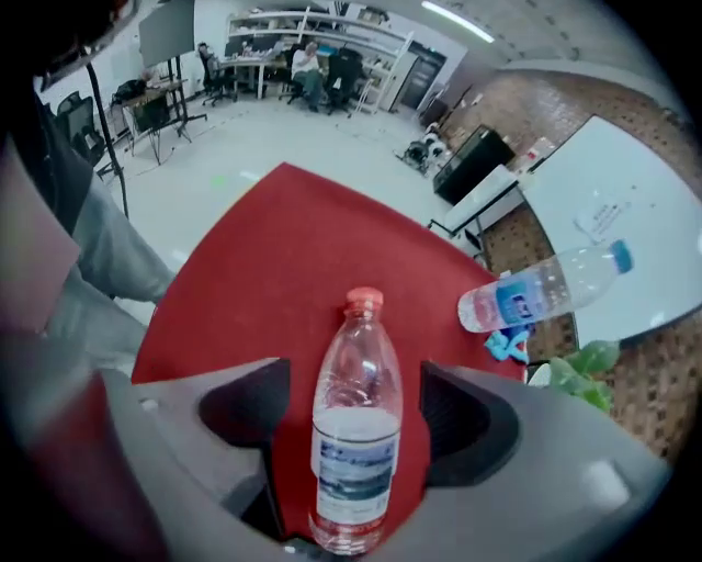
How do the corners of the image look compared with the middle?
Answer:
The corners are dark, while the middle is brightly lit.
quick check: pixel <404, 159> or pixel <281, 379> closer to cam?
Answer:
Pixel <281, 379>
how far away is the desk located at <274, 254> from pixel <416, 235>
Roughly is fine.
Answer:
8 inches
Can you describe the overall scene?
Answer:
A gripper is positioned around a clear plastic bottle at a red-topped table, with another bottle nearby. Behind it is a room with a pale floor, desks, shelves and people seated in the background. A whiteboard and a brick-patterned wall are on the right.
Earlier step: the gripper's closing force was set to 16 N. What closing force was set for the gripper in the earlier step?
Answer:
16 N
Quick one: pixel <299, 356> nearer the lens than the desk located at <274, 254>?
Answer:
Yes
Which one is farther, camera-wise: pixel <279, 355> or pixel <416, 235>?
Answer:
Pixel <416, 235>
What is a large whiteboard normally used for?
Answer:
It is used for writing or drawing with markers that can be wiped off.
